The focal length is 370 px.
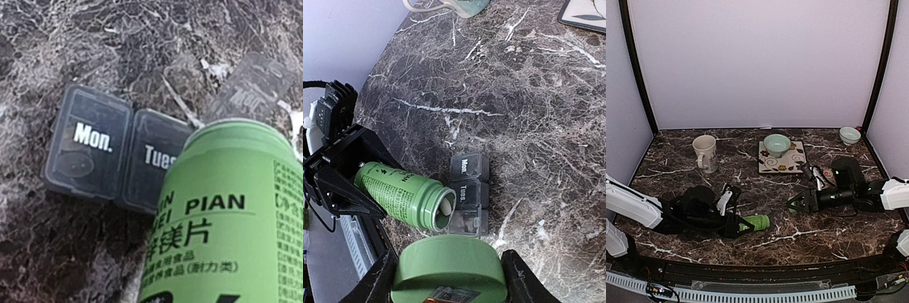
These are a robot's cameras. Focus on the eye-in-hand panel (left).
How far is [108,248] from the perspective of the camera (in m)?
0.147

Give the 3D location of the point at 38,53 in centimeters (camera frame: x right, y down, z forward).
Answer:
(-5.1, -4.2, 15.6)

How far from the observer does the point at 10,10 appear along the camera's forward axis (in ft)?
0.504

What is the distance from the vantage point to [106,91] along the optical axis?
16.7 centimetres

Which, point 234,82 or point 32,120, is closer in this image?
point 32,120

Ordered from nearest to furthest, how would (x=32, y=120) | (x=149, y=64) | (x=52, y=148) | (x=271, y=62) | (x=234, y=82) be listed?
(x=52, y=148), (x=32, y=120), (x=149, y=64), (x=234, y=82), (x=271, y=62)

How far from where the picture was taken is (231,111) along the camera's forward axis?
200 millimetres

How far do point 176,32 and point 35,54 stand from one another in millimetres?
81

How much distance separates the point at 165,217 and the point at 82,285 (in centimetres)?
6.2

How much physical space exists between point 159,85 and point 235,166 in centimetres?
9.5

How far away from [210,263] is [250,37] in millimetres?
190

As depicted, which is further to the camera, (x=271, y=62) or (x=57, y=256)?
(x=271, y=62)

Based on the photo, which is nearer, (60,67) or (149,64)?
(60,67)

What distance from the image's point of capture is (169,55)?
0.191 meters

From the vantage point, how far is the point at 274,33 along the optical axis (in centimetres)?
24.3

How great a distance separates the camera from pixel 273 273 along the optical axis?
0.072 m

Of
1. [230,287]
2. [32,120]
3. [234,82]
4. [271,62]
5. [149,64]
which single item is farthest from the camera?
[271,62]

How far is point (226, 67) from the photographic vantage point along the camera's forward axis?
0.685 ft

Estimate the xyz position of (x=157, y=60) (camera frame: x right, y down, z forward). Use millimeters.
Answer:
(2, -47, 186)

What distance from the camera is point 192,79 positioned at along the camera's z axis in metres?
0.194

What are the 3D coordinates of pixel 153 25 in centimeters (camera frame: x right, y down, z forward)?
(0.0, -6.7, 19.1)

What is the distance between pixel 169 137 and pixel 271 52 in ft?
0.423
